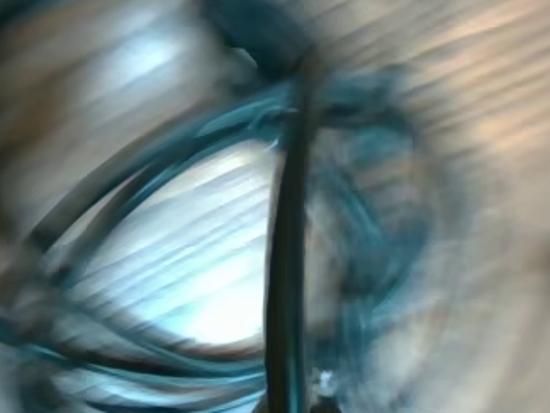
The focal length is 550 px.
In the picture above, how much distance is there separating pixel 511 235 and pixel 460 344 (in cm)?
4.5

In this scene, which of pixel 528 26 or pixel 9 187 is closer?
pixel 9 187

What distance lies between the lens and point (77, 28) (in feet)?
0.400

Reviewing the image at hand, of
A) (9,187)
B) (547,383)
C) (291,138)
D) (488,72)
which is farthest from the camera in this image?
(547,383)

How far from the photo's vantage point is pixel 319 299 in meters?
0.169

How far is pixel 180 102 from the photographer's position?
0.135 m

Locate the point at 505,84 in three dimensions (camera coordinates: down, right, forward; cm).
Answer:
(-3.9, 7.4, 17.3)

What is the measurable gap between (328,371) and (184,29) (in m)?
0.113

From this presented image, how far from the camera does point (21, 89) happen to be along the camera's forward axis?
0.121 metres

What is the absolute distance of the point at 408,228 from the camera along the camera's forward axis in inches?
6.86

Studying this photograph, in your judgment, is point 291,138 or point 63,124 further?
point 291,138

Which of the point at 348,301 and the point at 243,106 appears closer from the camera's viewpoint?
the point at 243,106

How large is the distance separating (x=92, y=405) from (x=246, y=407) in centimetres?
4.7

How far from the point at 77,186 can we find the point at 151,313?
40 millimetres

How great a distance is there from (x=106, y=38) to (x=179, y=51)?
0.016 metres

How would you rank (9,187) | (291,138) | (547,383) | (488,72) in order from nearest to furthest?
1. (9,187)
2. (291,138)
3. (488,72)
4. (547,383)

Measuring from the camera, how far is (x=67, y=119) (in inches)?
4.99

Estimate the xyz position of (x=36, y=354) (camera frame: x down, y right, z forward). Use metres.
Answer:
(0.037, -0.059, 0.140)

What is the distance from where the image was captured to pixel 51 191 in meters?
0.130

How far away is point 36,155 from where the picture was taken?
12.6 cm

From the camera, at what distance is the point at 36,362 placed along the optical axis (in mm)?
140

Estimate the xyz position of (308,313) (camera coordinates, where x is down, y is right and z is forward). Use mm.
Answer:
(33, 10, 169)

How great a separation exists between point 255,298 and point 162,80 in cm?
6.6
